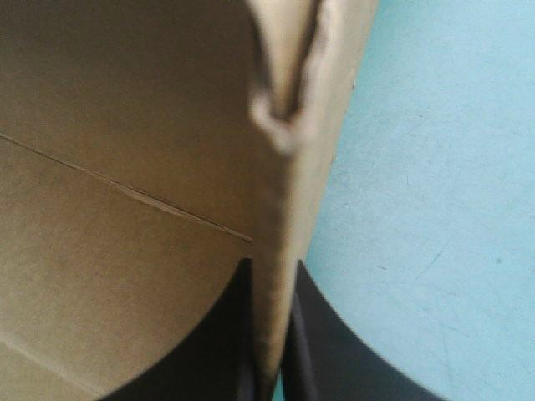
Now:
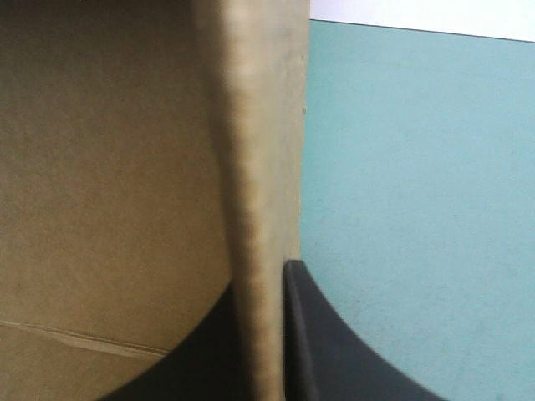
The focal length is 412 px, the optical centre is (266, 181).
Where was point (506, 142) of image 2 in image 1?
out of view
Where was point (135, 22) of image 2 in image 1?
out of view
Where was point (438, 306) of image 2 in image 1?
[513, 138]
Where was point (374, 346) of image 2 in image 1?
[427, 158]
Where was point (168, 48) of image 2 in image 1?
out of view
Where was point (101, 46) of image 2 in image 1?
out of view
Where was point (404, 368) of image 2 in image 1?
[454, 185]
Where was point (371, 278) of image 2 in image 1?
[444, 96]
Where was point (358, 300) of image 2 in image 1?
[422, 113]
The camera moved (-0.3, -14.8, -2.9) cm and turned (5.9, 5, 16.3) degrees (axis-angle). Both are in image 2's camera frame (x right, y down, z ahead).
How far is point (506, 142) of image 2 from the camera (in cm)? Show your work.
In image 1: out of view, so can't triangulate
Depth by eye ≈ 40.3 cm
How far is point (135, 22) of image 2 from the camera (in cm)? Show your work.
In image 1: out of view, so can't triangulate
Depth by eye ≈ 17.6 cm
